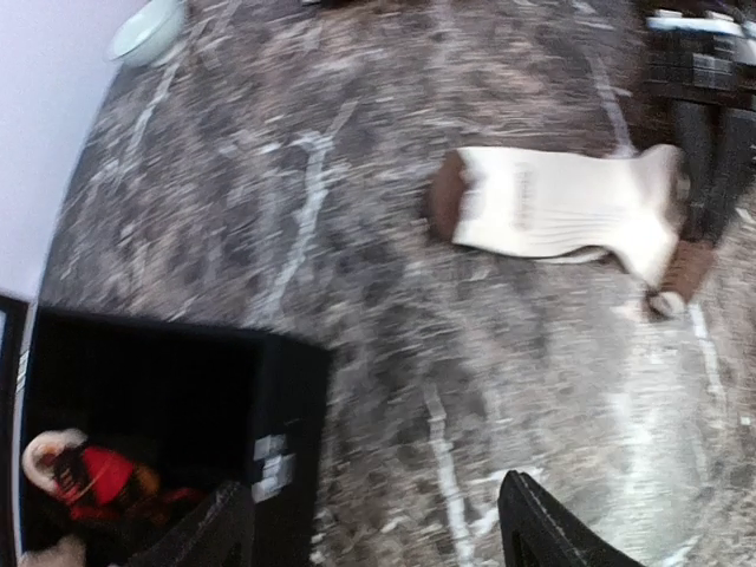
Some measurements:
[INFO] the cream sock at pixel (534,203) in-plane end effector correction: Right by 9.9 centimeters and up by 3.9 centimeters
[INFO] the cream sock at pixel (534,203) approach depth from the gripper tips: 17.0 centimeters
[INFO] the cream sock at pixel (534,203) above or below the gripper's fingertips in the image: Above
